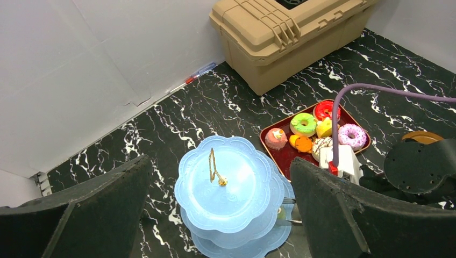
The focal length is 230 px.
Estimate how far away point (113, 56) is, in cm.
60.7
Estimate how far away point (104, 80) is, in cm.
63.5
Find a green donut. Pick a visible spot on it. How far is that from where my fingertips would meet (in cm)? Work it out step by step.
Where the fingertips would meet: at (220, 159), depth ≈ 14.9 cm
Green donut: at (303, 130), depth ≈ 59.3 cm
Forward = object depth − fingertip depth = 59.3 − 14.9 = 44.4 cm
Right of the fingertips ≈ 20.5 cm
Down from the fingertips ≈ -2.0 cm
Total distance = √(forward² + right² + down²) = √(44.4² + 20.5² + (-2.0)²) = 48.9 cm
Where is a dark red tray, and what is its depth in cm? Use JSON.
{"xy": [282, 156], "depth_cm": 59.6}
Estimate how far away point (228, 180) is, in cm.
37.9
